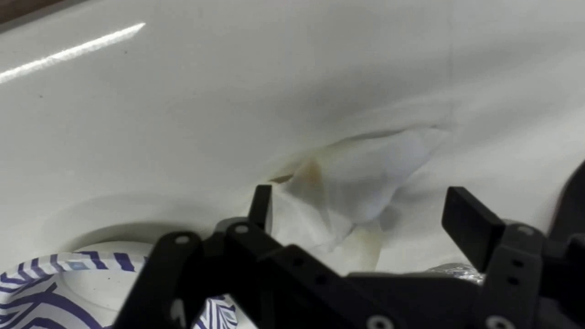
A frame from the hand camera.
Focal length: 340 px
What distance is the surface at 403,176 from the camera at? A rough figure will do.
8 inches, roughly.

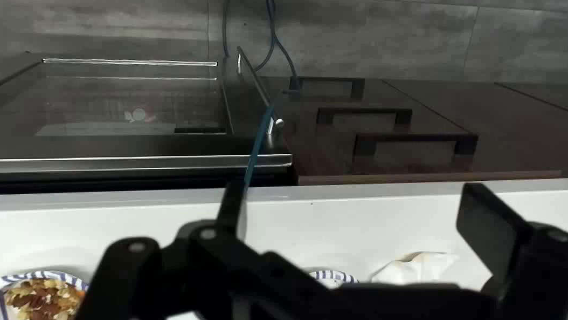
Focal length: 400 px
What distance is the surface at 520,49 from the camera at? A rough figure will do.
59 inches, roughly.

